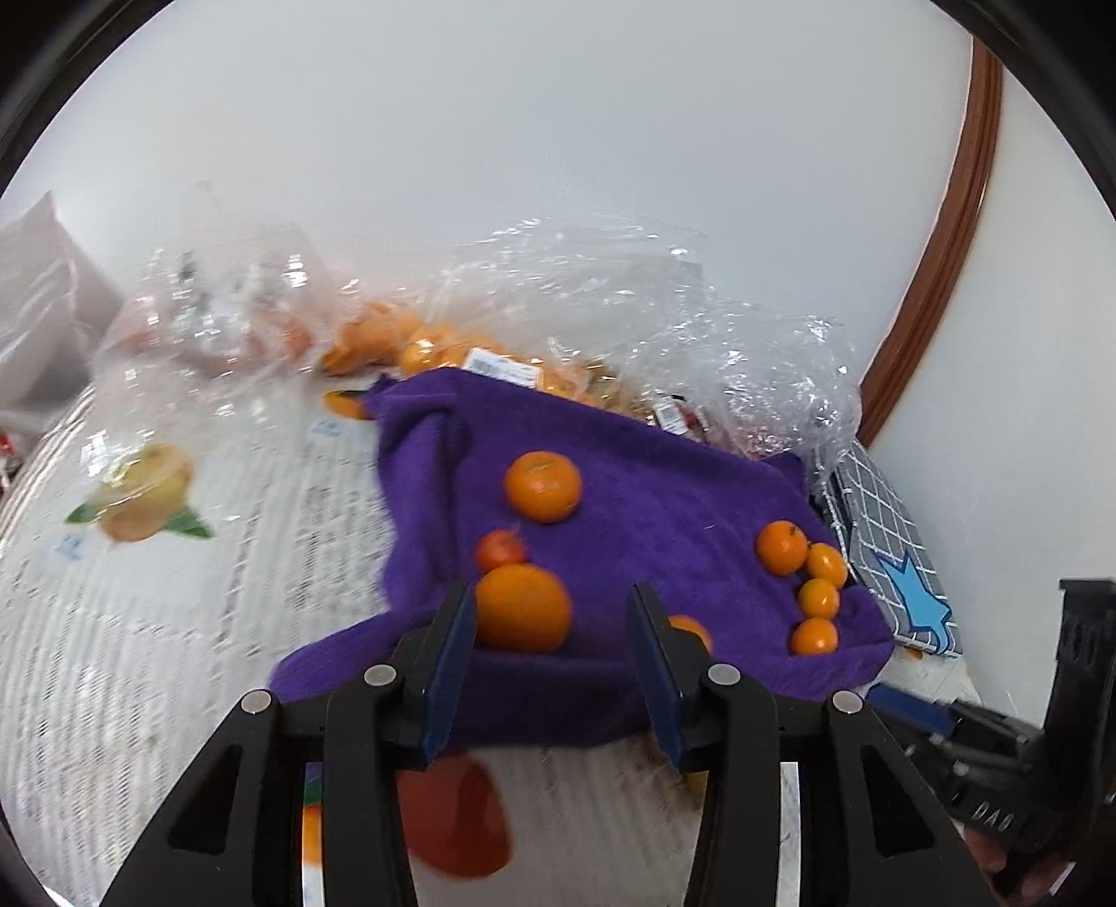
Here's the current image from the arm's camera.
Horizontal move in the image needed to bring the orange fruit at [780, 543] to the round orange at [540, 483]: left.
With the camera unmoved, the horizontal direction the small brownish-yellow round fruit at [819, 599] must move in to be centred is left.
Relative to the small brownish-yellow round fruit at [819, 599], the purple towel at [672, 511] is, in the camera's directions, 10.0 cm left, 6.1 cm up and 5.4 cm forward.
